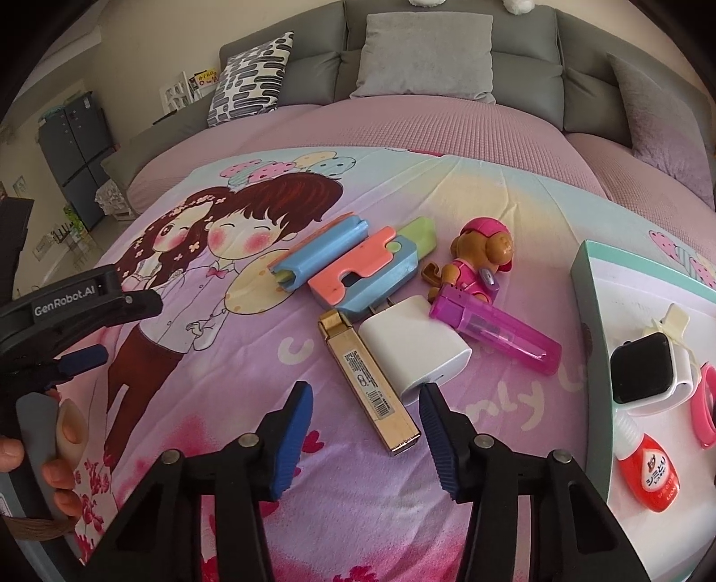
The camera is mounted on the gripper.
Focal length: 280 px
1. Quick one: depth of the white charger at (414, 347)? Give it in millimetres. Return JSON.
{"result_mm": 125}
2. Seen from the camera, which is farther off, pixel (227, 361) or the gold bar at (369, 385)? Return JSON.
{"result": "pixel (227, 361)"}
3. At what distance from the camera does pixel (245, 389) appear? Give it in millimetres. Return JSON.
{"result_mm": 145}
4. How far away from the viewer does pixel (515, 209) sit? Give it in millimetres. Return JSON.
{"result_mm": 208}
